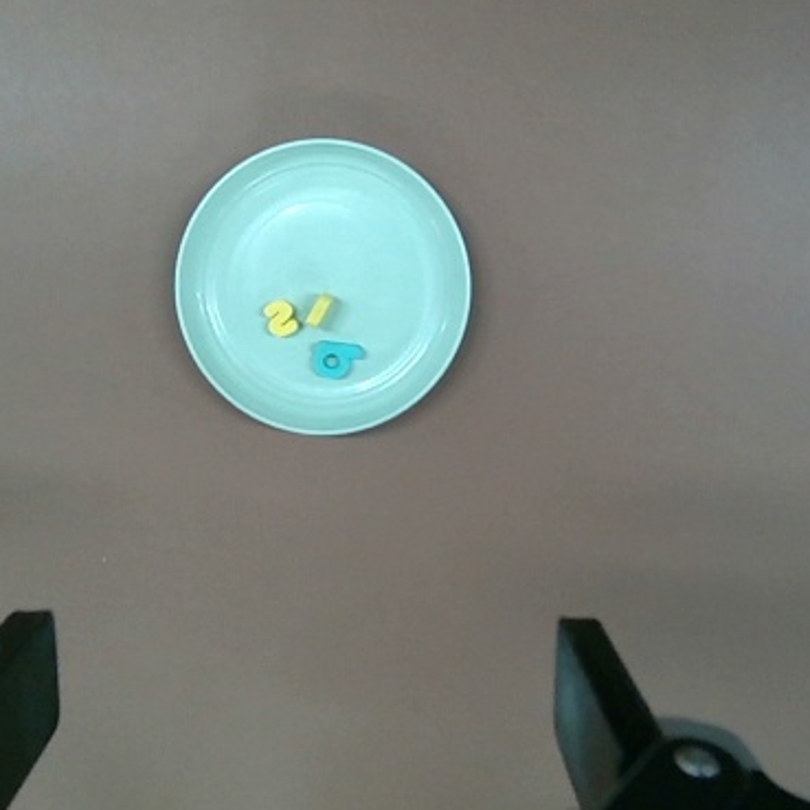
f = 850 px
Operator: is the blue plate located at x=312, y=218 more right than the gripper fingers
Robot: No.
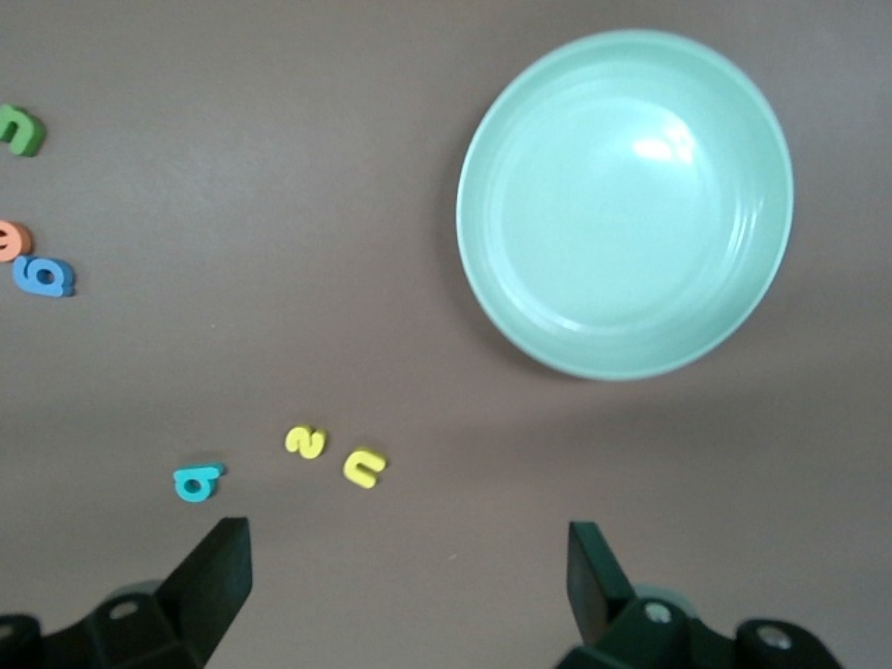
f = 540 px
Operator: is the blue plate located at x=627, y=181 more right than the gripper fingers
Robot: Yes.
